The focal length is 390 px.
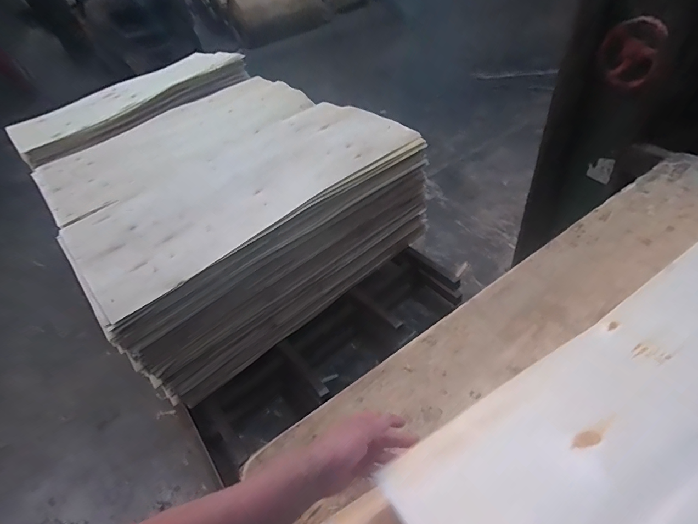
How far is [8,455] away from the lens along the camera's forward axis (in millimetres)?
1644

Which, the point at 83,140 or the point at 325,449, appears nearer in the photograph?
the point at 325,449

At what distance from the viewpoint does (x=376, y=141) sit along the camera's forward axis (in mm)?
1598

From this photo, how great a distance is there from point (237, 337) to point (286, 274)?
0.902ft

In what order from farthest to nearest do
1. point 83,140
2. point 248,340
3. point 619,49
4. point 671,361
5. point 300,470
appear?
1. point 83,140
2. point 248,340
3. point 619,49
4. point 671,361
5. point 300,470

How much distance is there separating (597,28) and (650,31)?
0.12 meters

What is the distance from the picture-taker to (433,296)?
199.9 cm

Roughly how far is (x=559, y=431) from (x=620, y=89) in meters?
0.99

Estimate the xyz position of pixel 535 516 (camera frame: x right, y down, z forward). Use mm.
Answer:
(194, 265, 404)

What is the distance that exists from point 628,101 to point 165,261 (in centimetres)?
139.2

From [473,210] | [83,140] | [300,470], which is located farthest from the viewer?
[473,210]

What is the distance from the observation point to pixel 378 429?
0.48m

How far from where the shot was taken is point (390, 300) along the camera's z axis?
1851mm

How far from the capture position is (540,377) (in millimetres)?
540

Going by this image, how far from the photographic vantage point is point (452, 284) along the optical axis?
1.67 m

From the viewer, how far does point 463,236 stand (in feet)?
7.38

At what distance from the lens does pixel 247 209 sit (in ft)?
4.52

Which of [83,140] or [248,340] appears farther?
[83,140]

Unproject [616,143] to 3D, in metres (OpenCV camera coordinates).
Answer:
(0.792, -0.352, 1.150)

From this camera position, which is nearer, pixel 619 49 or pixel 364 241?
pixel 619 49

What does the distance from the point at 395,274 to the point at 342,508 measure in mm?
1308

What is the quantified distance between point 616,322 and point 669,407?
6.01 inches

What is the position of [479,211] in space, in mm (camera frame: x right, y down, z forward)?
(782, -305, 2333)
